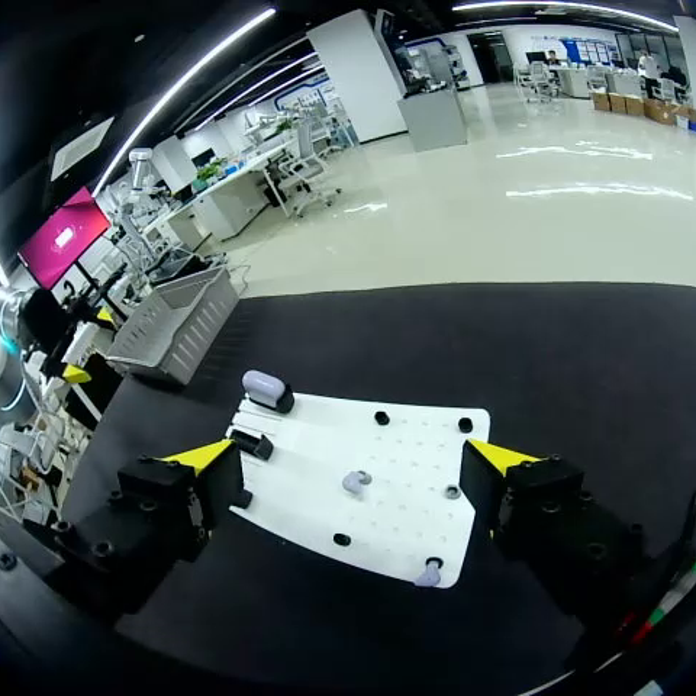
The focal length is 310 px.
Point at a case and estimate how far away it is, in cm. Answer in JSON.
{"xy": [264, 386], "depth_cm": 30.9}
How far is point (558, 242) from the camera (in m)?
1.417
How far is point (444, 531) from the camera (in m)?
0.200
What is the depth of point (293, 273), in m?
2.266
